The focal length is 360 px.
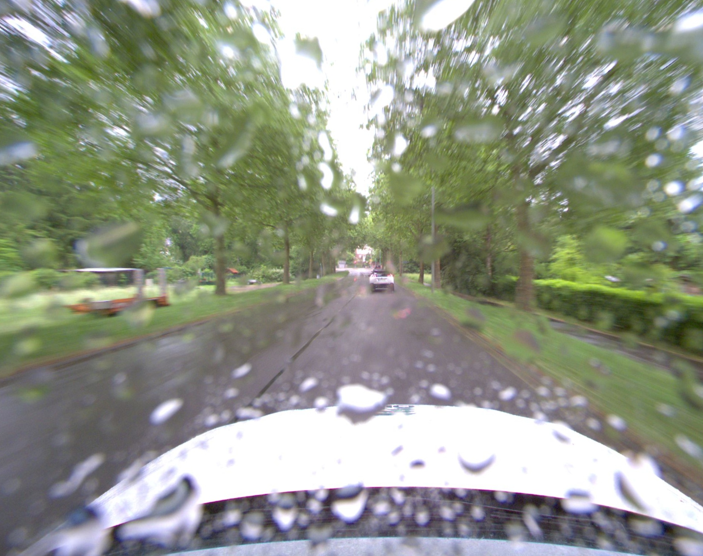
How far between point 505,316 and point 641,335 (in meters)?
7.95

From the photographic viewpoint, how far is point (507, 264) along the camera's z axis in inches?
1457

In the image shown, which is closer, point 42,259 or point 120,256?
point 42,259

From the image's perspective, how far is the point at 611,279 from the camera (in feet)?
63.0

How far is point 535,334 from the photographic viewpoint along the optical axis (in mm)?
7011

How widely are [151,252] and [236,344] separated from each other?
45.1 m

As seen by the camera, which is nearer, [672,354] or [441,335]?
[441,335]

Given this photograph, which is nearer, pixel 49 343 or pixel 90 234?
pixel 49 343

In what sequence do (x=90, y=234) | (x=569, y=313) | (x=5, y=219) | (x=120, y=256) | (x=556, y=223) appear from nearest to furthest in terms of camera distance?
1. (x=556, y=223)
2. (x=569, y=313)
3. (x=5, y=219)
4. (x=90, y=234)
5. (x=120, y=256)

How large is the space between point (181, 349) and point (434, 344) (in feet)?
16.0

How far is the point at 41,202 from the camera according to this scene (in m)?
39.1

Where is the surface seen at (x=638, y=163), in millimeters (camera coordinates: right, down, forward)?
(8014, -3146, 9254)

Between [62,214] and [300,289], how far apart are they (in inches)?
1296

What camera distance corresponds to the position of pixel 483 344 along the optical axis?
6.94m

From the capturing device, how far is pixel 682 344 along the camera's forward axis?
459 inches

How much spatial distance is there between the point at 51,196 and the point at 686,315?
57.9 m

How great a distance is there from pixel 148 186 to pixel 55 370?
1161 cm

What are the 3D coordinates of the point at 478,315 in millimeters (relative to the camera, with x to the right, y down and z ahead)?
(3690, 1062, 10043)

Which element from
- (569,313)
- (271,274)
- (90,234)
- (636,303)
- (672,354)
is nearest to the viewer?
(672,354)

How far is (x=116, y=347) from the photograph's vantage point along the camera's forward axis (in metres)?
7.65

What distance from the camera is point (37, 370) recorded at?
6058 mm

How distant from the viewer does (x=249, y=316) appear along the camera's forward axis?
12.0 metres

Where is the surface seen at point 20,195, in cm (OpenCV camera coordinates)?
(-3297, -818, 3861)
